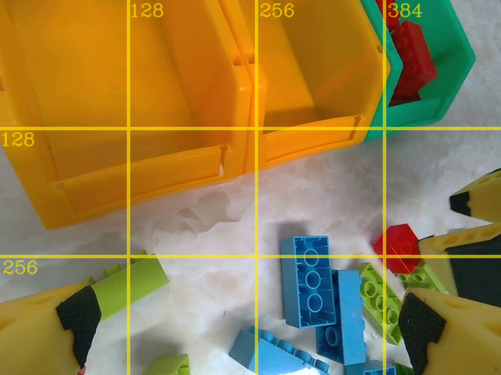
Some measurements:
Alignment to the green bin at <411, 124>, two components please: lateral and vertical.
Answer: Depth aside, aligning with the green bin at <411, 124> needs a move of 15.5 centimetres to the right and 0.1 centimetres up.
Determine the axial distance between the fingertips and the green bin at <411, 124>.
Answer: Along where the gripper points, the separation between its tips and the green bin at <411, 124> is 22.0 centimetres.
